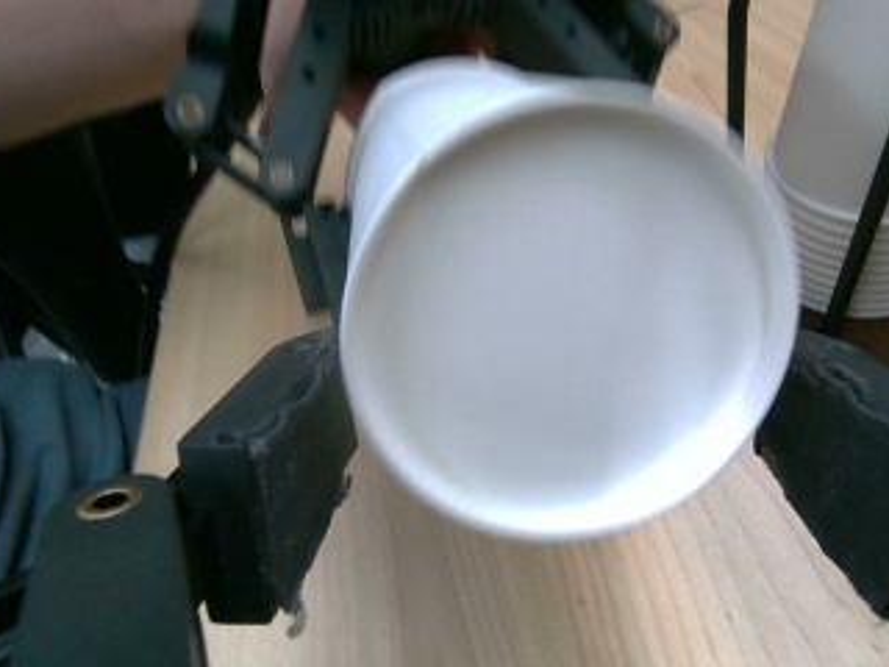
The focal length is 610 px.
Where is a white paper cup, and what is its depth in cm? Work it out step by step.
Position in the image: (570, 309)
Opposite edges: (349, 291), (796, 318)
Size in pixels = √((796 − 349)² + (318 − 291)²) = 448 px
Physical size ≈ 6.4 cm
Distance from the camera = focal length × physical size / size in pixels = 610 × 6.4 / 448 = 8.7 cm
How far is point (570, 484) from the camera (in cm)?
9.5
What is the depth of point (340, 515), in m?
0.240
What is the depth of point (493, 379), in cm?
9.0
